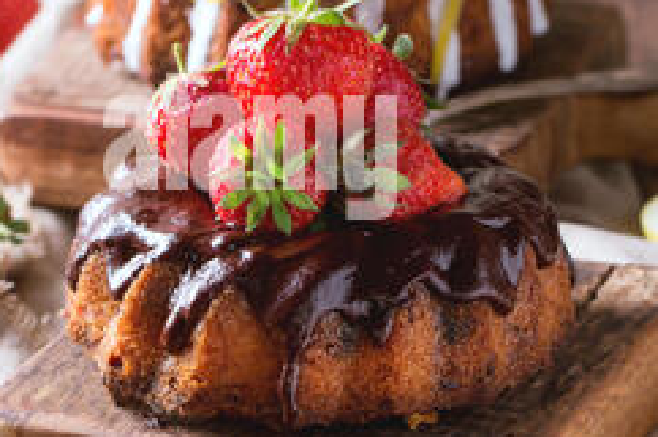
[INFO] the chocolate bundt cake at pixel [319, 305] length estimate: 6.2 inches
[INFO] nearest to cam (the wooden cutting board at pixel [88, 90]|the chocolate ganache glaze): The chocolate ganache glaze
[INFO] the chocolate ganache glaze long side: 6.1 inches
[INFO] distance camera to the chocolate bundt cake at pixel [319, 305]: 35.6 inches
